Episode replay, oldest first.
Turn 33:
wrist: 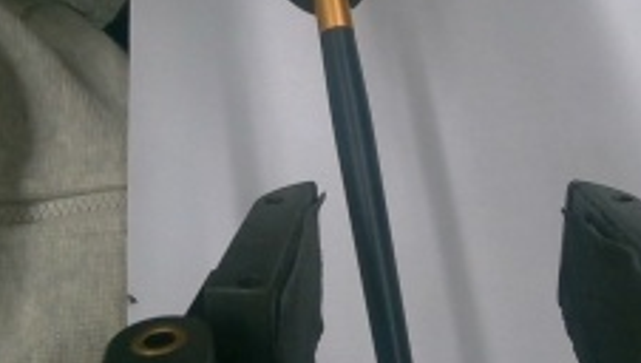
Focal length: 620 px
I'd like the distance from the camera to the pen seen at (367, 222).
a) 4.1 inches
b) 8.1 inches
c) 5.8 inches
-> a)
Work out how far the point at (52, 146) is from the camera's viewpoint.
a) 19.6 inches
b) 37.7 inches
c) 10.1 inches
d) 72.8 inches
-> c)
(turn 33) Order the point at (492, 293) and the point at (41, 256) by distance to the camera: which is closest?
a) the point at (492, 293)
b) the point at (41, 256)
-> a)
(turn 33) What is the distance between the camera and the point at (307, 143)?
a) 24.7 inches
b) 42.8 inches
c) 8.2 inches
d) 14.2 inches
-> c)
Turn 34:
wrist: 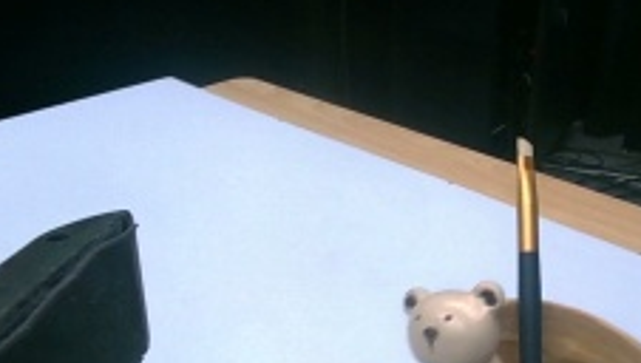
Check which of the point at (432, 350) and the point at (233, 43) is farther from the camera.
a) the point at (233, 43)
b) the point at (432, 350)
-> a)
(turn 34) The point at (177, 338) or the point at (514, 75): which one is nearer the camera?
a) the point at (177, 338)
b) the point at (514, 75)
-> a)
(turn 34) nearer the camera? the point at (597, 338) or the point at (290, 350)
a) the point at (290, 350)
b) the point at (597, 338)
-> b)
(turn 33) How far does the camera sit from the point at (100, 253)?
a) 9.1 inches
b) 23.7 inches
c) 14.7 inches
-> a)
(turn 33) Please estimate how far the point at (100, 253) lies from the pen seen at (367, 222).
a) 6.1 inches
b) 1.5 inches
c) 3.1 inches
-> a)
